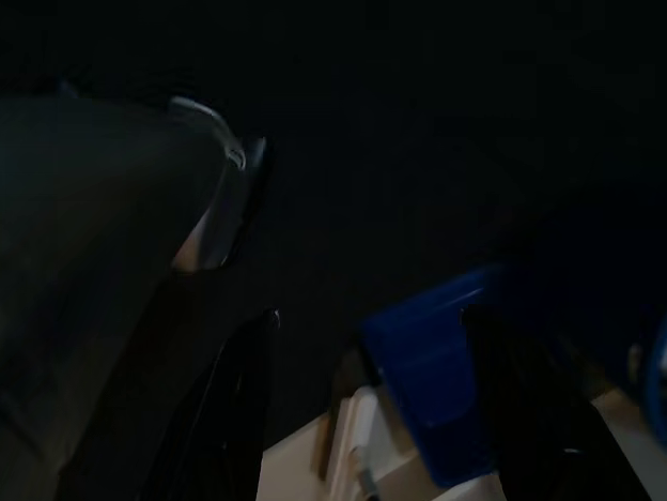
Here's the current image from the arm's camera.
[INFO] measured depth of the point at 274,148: 51.6 cm.
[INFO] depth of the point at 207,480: 6.5 cm.
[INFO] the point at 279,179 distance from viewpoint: 52.8 cm.
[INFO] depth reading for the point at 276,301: 56.7 cm.
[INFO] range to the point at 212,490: 6.6 cm.
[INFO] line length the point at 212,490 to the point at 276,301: 50.6 cm.
